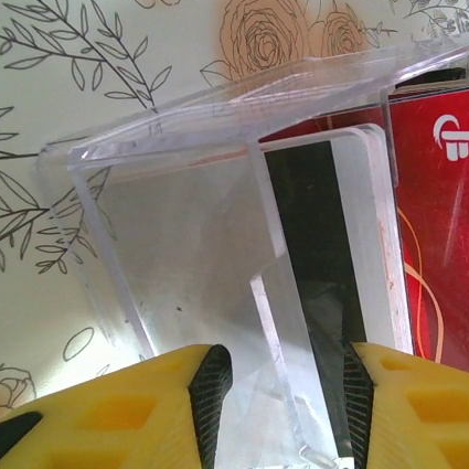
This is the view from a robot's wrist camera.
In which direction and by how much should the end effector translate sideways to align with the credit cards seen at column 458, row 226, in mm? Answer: right 42 mm
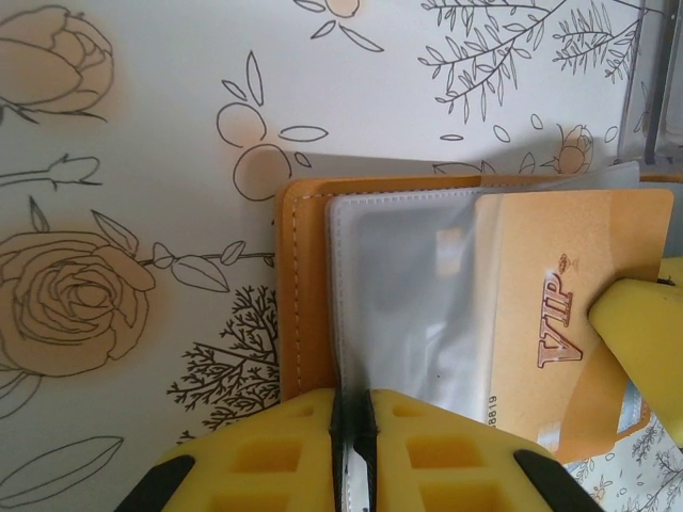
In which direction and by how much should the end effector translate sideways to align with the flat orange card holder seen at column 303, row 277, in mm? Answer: left 11 mm
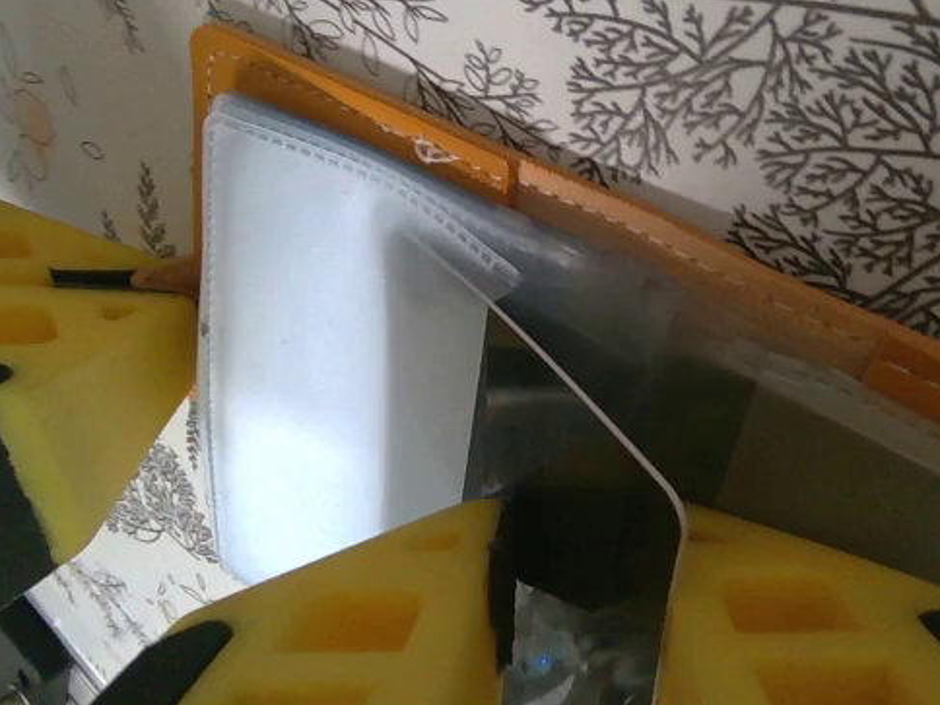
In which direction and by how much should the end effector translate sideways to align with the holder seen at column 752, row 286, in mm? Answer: right 19 mm
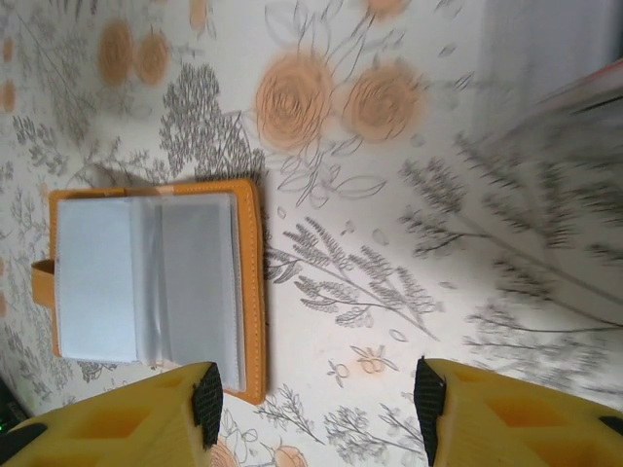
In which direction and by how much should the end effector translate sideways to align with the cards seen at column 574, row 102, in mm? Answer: right 72 mm
